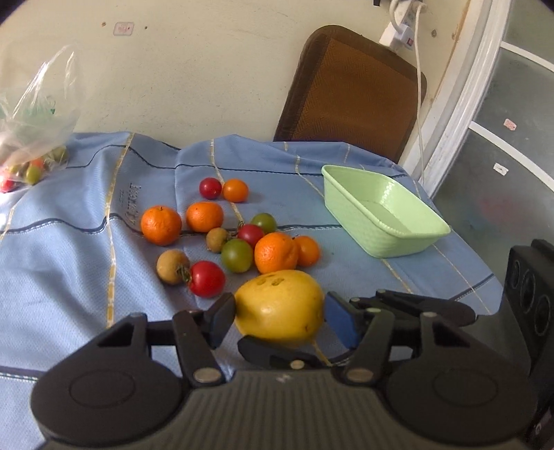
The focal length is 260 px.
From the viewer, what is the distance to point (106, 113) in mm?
323

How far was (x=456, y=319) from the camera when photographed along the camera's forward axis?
0.14 metres

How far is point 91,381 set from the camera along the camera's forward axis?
0.04m

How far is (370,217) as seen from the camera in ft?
0.89

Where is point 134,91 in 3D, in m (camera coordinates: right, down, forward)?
(-0.247, -0.243, 0.323)

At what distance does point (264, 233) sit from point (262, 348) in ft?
0.42

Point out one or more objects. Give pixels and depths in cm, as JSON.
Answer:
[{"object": "basket", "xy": [384, 239], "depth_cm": 27.3}, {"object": "desk", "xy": [69, 277], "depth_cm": 15.4}, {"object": "pomelo", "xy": [279, 305], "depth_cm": 14.2}, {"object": "loose oranges", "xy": [276, 253], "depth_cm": 21.2}]

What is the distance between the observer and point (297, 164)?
455mm

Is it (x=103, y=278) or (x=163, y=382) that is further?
(x=103, y=278)

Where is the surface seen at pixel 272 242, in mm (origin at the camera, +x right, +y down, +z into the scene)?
(-9, 4, 214)

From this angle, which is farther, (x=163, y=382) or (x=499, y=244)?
(x=499, y=244)

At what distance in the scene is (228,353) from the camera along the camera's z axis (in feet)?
0.52

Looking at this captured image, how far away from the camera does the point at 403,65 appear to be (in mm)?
430

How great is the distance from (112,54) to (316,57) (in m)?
0.35

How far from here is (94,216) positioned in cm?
21.1

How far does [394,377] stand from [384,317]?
4.0cm

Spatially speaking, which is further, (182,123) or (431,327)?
(182,123)

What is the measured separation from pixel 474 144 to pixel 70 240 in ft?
2.54
